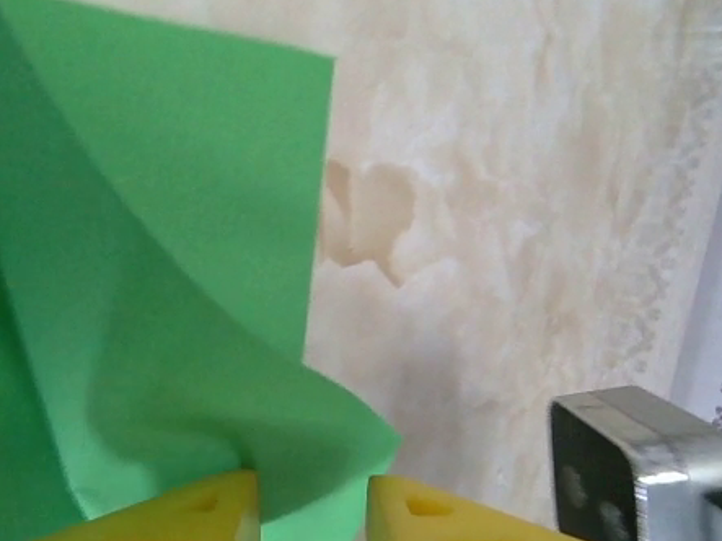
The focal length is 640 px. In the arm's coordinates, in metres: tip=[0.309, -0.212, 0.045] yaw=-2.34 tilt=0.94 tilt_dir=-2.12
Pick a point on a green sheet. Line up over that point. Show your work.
Green sheet: at (144, 155)
Spot straight below the gripper: (265, 482)
Gap right in the picture ~ -0.002 m
Gap up in the picture ~ 0.050 m
Picture right, in the arm's axes = (cos(yaw), sin(yaw)) = (cos(-2.34), sin(-2.34)) = (-0.696, -0.718)
Picture up, in the arm's axes = (-sin(yaw), cos(yaw)) = (0.718, -0.696)
Move = gap right * picture right + gap up * picture up = -0.002 * (-0.696, -0.718) + 0.050 * (0.718, -0.696) = (0.037, -0.033) m
Target = tip + move = (0.309, -0.212) + (0.037, -0.033) = (0.346, -0.245) m
Length of the move = sqrt(0.037**2 + (-0.033)**2) = 0.050 m
Lined up to begin with (within 0.02 m)? 0.050 >= 0.02, so no
